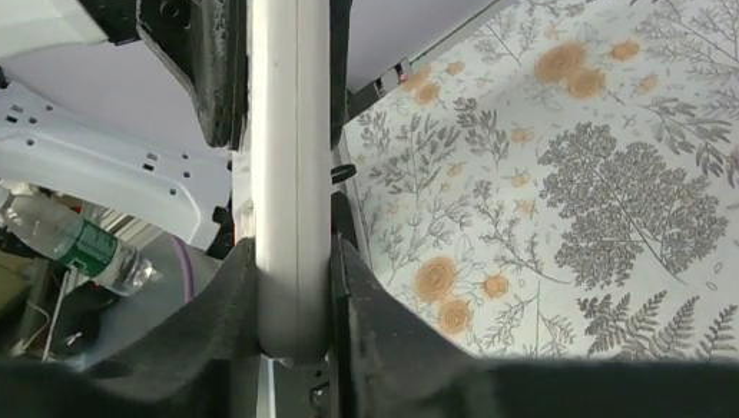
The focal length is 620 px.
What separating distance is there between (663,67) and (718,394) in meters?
0.508

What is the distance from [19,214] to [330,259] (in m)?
0.698

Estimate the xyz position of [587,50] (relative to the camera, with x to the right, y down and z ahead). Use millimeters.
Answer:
(184, -136, 543)

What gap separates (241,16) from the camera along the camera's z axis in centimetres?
13.8

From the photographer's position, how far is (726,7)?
0.481m

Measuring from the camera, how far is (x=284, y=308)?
12.5cm

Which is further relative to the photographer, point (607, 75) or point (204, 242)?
point (607, 75)

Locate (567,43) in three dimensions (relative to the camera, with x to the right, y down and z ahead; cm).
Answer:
(17.4, -14.7, 56.3)

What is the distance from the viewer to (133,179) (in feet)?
1.472

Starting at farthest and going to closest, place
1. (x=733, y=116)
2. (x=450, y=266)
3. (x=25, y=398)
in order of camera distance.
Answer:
(x=450, y=266)
(x=733, y=116)
(x=25, y=398)

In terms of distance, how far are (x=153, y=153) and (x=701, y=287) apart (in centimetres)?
37.8

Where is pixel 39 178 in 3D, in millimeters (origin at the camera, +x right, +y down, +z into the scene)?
(-248, -23, 439)

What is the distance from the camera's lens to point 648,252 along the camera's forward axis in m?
0.422

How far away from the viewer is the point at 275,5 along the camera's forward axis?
0.414ft

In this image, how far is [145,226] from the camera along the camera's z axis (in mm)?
902

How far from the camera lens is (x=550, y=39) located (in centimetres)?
57.8

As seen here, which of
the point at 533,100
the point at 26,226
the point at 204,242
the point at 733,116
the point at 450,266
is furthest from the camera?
the point at 26,226

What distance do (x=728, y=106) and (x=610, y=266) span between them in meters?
0.135

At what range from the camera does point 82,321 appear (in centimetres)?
83.1

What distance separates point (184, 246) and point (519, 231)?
0.449 meters

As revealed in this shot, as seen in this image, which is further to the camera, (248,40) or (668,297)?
(668,297)

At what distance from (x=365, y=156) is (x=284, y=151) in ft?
1.769

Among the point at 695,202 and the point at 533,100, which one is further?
the point at 533,100
